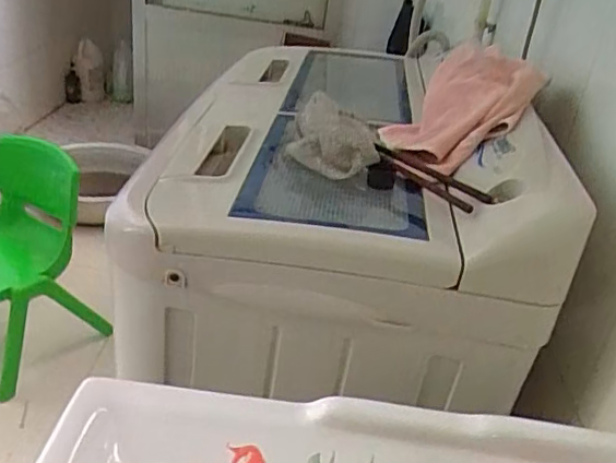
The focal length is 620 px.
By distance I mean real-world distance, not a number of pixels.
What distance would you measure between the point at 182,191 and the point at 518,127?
1.224 ft

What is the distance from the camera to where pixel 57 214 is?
1812 millimetres

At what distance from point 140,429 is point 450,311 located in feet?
0.931

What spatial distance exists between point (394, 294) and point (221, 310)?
0.544 ft

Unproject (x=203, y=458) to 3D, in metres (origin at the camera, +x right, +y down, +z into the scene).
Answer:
(-0.079, 0.172, 0.468)

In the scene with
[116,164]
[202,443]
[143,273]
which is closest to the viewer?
[202,443]

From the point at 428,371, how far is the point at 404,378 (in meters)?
0.026

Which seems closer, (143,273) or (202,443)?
(202,443)

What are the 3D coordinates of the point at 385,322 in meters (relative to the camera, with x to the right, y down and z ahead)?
(0.072, 0.085, 0.576)

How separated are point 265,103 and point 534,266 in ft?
1.805

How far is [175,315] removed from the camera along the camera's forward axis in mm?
606

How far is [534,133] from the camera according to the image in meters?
0.646

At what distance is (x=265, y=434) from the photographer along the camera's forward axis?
48.1 centimetres

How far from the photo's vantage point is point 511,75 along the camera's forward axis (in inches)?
28.29

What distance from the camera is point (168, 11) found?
2502 mm

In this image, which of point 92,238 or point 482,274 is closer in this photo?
point 482,274

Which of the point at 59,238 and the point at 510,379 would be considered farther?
the point at 59,238

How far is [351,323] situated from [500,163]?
230mm

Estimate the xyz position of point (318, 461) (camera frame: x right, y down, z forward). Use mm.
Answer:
(8, 174, 467)

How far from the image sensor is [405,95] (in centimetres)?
128.0

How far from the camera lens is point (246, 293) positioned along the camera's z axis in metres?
0.576

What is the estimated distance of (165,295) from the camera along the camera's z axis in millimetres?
596

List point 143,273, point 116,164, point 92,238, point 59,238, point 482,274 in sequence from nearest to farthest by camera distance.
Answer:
point 482,274, point 143,273, point 59,238, point 92,238, point 116,164
